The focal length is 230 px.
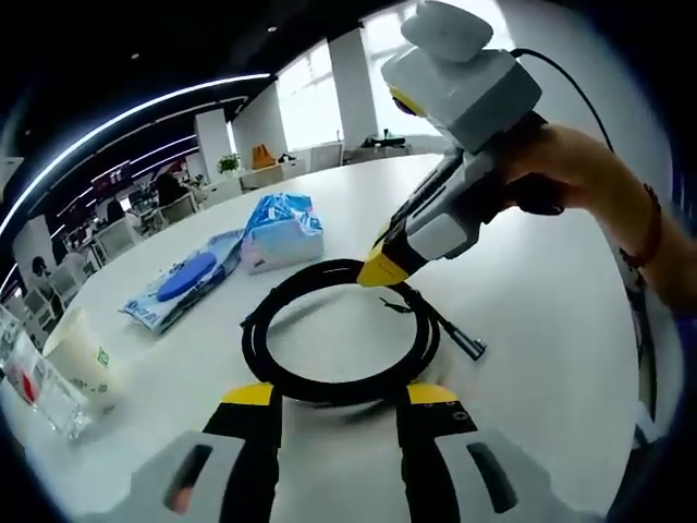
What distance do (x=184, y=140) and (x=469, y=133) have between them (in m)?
6.053

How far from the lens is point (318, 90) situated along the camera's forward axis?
9.041 ft

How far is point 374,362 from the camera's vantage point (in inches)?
5.79

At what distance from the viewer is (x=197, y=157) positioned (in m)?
4.032

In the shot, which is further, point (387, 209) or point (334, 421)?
point (387, 209)

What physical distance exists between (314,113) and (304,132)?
43.6 cm

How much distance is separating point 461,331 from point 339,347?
0.290ft

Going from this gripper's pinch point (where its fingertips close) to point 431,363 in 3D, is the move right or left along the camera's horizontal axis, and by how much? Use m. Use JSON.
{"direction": "right", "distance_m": 0.059}

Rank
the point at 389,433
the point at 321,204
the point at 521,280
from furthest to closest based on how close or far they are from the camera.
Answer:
the point at 321,204 > the point at 521,280 > the point at 389,433

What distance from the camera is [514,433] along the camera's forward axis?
0.081 metres

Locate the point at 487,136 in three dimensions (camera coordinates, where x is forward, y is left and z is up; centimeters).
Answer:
(7.8, -6.6, 6.5)

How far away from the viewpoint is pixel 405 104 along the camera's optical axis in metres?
0.103

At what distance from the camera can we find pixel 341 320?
0.185m

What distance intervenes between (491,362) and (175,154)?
6151 mm

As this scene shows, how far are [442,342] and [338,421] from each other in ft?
0.291

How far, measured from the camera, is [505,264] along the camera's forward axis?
0.700 feet

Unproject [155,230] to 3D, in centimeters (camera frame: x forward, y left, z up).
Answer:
(218.2, 243.7, 59.8)

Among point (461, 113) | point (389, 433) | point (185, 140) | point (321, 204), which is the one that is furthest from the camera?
point (185, 140)

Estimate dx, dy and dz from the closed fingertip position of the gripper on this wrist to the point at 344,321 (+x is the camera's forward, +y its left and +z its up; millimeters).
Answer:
(59, -2, 15)

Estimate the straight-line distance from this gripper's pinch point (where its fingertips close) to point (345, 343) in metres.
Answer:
0.040

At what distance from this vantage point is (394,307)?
0.616 feet

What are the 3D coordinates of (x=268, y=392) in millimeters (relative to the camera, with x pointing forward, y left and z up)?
(90, 34, -51)

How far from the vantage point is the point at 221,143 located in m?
4.019

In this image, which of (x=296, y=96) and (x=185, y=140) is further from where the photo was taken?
(x=185, y=140)

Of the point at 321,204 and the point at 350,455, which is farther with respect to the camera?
the point at 321,204

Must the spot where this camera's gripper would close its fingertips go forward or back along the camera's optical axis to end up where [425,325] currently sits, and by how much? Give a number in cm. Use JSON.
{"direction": "forward", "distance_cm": 2.4}

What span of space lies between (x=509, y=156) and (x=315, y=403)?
0.170 metres
